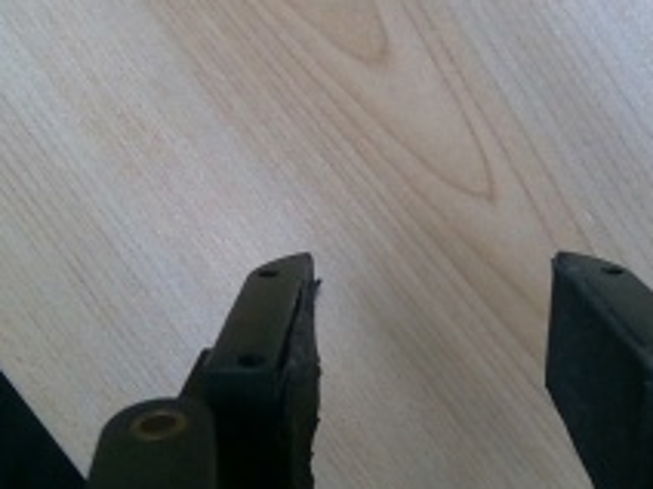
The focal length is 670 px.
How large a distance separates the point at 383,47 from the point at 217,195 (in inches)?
2.01

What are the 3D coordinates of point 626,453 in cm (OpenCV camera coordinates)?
(3.4, 2.4, 7.3)

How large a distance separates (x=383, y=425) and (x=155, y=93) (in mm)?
94

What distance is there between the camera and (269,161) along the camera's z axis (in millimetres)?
156

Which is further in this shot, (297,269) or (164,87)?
(164,87)

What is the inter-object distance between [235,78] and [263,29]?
13 mm

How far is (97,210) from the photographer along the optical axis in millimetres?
162

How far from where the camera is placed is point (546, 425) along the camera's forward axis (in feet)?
0.50

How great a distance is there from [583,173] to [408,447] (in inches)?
2.96

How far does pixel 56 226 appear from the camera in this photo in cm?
16.4

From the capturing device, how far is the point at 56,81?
0.16m

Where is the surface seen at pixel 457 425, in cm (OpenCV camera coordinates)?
(3.1, 4.3, 15.4)

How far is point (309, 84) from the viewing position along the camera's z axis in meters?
0.15

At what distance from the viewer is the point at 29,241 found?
0.17 m

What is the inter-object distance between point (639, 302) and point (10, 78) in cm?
14.7

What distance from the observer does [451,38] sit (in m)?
0.15

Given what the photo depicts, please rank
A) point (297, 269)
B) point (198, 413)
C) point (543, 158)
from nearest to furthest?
point (198, 413) → point (297, 269) → point (543, 158)

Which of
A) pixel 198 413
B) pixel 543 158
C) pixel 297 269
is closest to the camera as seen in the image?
pixel 198 413

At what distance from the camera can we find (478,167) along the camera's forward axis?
150 mm

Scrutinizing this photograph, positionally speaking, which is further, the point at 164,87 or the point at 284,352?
the point at 164,87

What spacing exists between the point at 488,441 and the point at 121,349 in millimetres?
90

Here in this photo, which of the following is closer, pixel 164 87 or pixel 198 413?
pixel 198 413

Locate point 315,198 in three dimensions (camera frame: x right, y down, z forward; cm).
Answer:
(-0.2, -1.1, 15.5)
